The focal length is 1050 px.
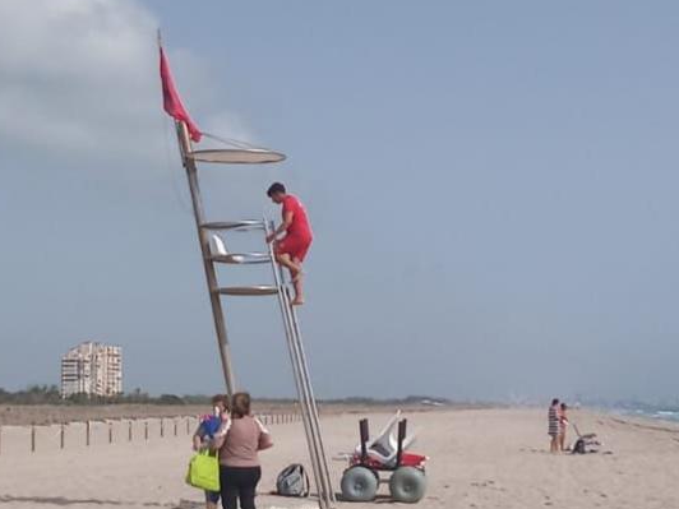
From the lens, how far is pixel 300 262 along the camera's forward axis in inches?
486

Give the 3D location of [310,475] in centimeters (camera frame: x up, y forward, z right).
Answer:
(-448, 2096, -58)

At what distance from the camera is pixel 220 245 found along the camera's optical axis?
40.6ft

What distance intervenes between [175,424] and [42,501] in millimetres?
39824

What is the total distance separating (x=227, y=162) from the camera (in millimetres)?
12324

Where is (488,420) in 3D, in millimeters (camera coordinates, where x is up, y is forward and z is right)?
(-12654, 79891, 11178)

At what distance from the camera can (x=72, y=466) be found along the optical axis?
75.4ft

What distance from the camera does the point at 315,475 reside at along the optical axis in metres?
13.4

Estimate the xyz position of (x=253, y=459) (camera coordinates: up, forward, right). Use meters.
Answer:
(-1.99, 9.98, -0.83)

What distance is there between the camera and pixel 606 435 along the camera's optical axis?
150 ft

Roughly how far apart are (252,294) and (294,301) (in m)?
0.51

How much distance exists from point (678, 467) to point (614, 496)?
8.47 m

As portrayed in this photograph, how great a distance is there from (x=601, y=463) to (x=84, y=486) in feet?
42.6

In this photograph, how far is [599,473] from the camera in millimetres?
21354

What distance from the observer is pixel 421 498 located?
15.0 meters

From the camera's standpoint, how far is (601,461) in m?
25.9
